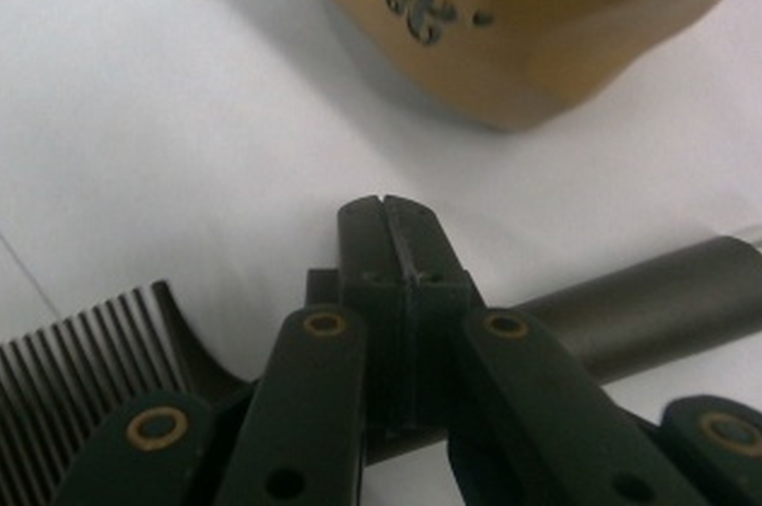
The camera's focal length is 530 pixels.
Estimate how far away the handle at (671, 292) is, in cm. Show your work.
Actual span ≈ 2.0 cm
Opposite edges: (659, 255), (693, 353)
Span in the image = √((693 - 659)² + (353 - 255)²) = 104 px
Distance from the camera = focal length × actual span / span in the image = 530 × 2.0 / 104 = 10.2 cm
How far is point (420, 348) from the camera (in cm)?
7.4
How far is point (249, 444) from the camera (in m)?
0.051
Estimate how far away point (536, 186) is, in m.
0.114
